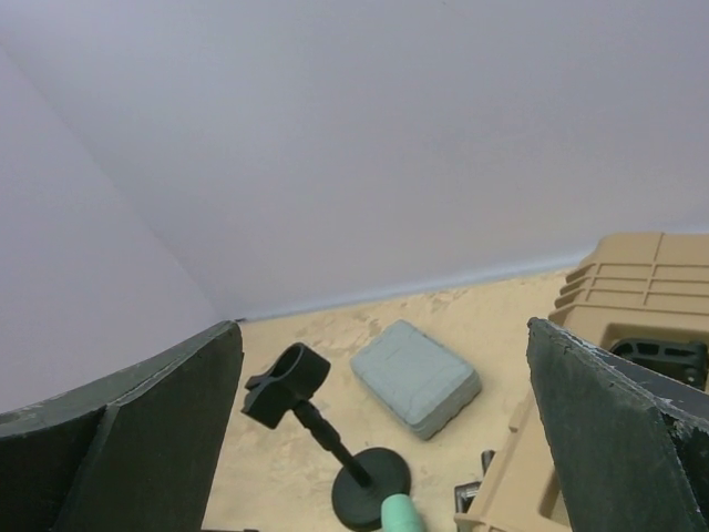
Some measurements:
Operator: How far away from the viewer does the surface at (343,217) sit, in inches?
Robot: I'd say 34.9 in.
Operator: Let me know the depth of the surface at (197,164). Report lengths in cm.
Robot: 91.7 cm from the camera.
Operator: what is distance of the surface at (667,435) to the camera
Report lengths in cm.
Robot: Depth: 7.0 cm.
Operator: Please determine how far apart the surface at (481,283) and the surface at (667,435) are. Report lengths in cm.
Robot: approx 78.8 cm
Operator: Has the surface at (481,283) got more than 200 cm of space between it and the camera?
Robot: No.
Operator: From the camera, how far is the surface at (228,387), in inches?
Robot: Approximately 5.1 in.
